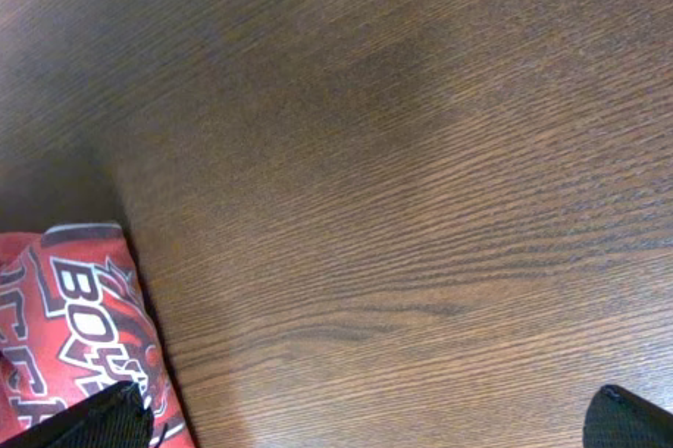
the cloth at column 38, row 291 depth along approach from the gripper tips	15 cm
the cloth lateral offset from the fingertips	18 cm to the left
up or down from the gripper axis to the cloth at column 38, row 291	down
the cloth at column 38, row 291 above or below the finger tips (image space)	above
